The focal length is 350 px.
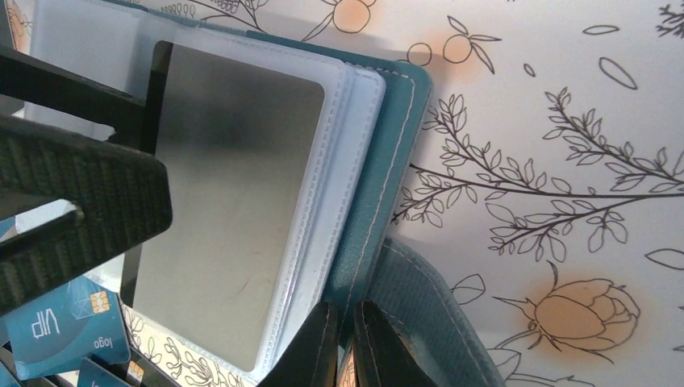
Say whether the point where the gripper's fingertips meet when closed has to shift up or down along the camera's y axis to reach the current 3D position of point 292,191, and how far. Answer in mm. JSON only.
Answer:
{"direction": "up", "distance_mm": 35}

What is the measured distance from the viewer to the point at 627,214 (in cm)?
7.1

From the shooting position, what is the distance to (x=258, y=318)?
0.325 ft

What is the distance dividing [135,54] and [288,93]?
0.203 ft

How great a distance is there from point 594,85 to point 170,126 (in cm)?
10.7

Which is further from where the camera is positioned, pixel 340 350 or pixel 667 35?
pixel 340 350

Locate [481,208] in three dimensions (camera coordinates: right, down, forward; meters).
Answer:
(0.033, 0.003, 0.083)

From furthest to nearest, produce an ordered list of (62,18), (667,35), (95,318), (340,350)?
(95,318) > (62,18) > (340,350) > (667,35)

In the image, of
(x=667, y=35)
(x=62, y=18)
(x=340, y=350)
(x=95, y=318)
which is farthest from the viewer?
(x=95, y=318)

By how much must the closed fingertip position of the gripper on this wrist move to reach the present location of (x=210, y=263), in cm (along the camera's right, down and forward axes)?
(-4.2, -1.4, 0.7)

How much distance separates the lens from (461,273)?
0.086 m

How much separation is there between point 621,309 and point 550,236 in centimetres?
2.0

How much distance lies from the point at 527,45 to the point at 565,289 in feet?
0.182

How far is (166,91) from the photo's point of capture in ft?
0.324

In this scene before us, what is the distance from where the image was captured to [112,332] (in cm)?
14.3

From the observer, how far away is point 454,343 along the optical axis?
0.276 feet

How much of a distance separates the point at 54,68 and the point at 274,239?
0.072 metres

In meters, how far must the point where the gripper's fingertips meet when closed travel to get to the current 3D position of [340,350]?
0.009

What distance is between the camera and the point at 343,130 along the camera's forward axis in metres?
0.084

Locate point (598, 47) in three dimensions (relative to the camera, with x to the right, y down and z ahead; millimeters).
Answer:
(53, -31, 71)

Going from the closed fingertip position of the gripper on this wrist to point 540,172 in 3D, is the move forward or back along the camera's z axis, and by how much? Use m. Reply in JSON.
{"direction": "back", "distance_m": 0.018}

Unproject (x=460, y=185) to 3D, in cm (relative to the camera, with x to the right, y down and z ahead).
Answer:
(2.9, -0.3, 8.4)

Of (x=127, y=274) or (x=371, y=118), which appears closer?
(x=371, y=118)

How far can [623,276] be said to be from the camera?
0.073 m

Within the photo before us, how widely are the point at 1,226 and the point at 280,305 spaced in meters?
0.155

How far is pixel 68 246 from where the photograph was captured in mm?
61
